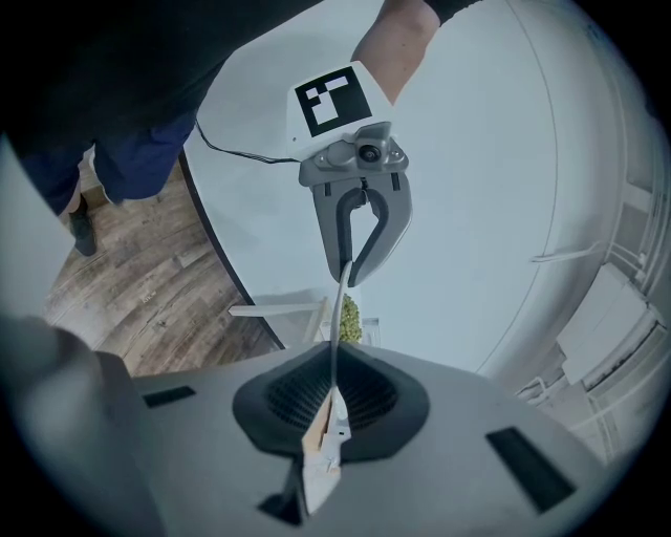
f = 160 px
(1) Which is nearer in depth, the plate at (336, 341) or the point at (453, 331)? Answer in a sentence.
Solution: The nearer to the camera, of the plate at (336, 341) and the point at (453, 331), is the plate at (336, 341).
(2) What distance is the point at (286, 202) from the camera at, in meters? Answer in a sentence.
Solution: The camera is separated from the point at (286, 202) by 0.718 m.
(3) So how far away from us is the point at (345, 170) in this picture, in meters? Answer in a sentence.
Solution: From the lens, the point at (345, 170) is about 0.119 m away.
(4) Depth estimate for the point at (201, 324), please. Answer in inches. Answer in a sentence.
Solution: From the lens, the point at (201, 324) is about 30.1 in away.
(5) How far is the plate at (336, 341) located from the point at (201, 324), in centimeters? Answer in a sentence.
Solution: The direct distance between the plate at (336, 341) and the point at (201, 324) works out to 109.5 cm.
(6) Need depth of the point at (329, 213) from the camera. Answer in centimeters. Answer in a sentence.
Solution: The range from the camera to the point at (329, 213) is 14.2 cm.
